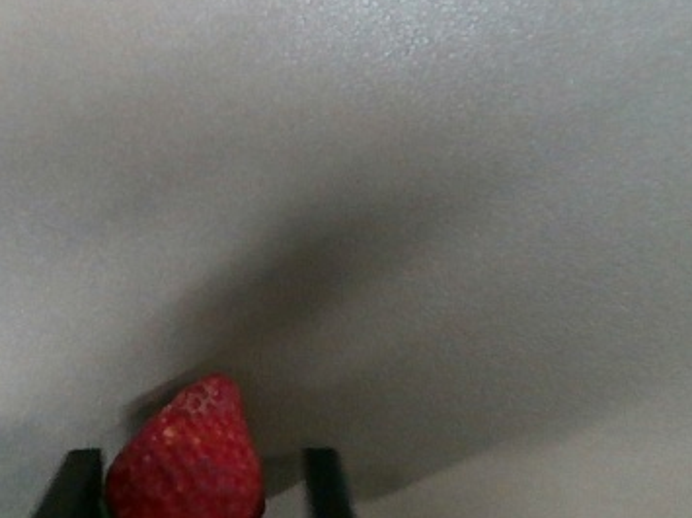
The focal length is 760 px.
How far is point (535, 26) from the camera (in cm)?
14.1
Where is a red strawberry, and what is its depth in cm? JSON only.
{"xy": [184, 489], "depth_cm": 14.1}
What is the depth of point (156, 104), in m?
0.15
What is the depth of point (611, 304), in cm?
14.9
